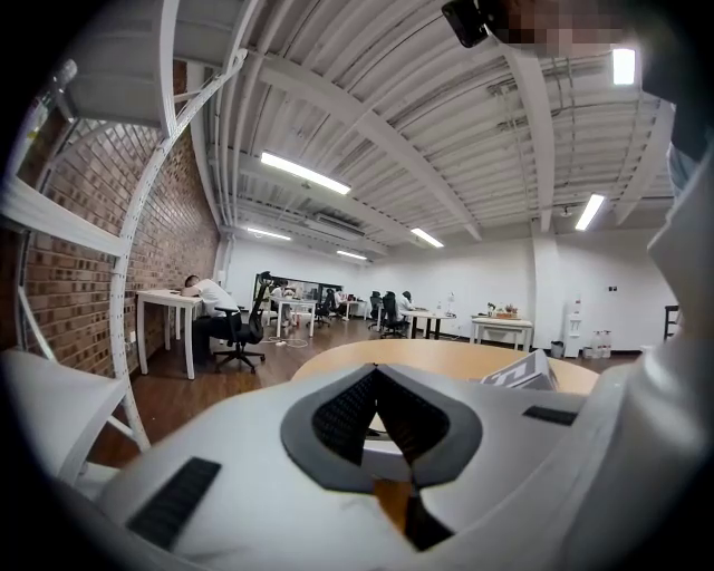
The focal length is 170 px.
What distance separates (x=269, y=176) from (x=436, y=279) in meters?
4.365

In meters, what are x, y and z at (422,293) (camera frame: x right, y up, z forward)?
(1.611, -0.307, 4.623)

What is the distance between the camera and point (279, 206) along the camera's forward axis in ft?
11.308

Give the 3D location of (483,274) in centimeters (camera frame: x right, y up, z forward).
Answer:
(282.0, 19.5, 353.5)

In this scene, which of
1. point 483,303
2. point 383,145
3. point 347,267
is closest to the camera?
point 383,145

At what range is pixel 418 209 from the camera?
3213mm

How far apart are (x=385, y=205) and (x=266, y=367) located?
343.5 centimetres

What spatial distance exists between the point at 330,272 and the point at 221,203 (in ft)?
11.338

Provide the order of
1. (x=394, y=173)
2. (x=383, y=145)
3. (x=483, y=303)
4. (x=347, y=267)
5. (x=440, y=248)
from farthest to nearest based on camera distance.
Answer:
(x=347, y=267) > (x=440, y=248) > (x=483, y=303) > (x=394, y=173) > (x=383, y=145)

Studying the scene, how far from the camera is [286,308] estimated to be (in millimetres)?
3675

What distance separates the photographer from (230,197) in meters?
2.569

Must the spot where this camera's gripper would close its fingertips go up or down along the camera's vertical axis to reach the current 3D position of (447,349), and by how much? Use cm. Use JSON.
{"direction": "down", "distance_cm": 26.4}

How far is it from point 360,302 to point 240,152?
15.704 ft

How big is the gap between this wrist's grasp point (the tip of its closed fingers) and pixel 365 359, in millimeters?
480

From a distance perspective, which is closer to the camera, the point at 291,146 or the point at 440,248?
the point at 291,146

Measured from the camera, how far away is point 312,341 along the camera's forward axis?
9.663 ft

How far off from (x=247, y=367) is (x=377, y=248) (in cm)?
471.7

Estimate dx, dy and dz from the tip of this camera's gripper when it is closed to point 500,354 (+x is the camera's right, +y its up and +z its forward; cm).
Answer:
(64.1, -29.0, 53.5)

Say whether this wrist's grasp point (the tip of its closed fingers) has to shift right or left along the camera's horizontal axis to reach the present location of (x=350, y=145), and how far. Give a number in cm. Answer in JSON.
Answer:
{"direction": "left", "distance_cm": 19.7}

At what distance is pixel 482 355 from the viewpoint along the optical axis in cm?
65.6

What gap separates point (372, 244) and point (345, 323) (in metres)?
2.614

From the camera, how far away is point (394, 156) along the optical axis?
5.458 ft

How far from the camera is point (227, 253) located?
3538 mm

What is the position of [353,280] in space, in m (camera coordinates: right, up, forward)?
(-0.412, 0.087, 5.588)

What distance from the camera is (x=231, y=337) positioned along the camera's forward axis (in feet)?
4.797

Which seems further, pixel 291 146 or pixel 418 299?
pixel 418 299
